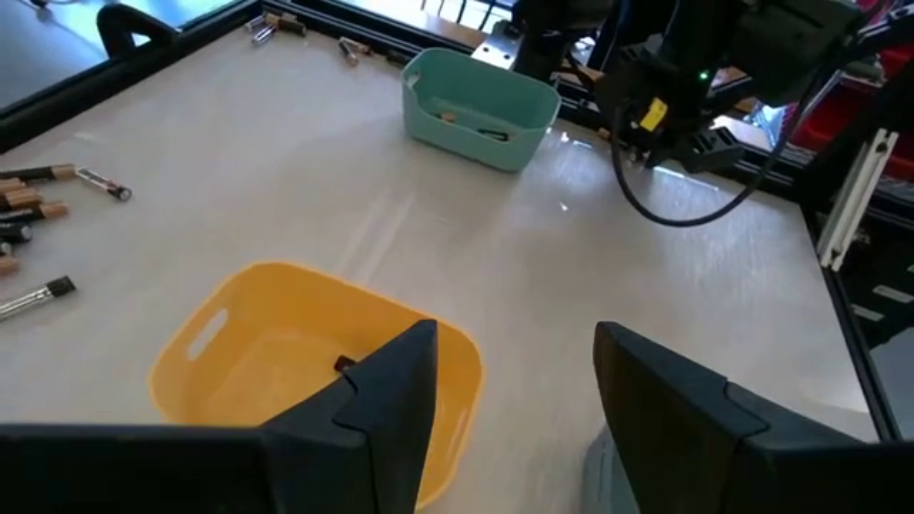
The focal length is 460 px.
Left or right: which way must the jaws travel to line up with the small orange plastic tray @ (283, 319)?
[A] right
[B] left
[B] left
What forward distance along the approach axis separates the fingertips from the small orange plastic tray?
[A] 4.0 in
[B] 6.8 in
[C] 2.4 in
[B] 6.8 in
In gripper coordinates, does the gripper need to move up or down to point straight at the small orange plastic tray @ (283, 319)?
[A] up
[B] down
[B] down
